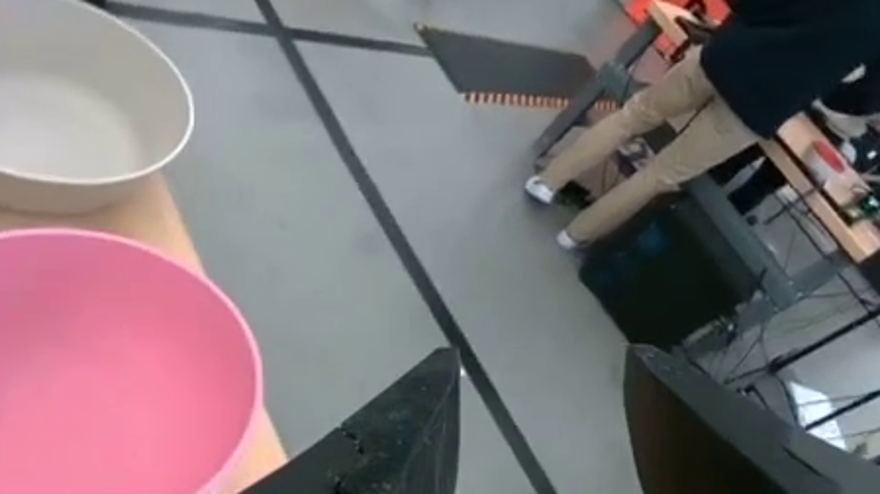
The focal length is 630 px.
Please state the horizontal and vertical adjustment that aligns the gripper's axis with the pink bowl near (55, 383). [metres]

0.234 meters to the left; 0.118 meters down

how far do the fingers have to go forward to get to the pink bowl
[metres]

around 0.188 meters

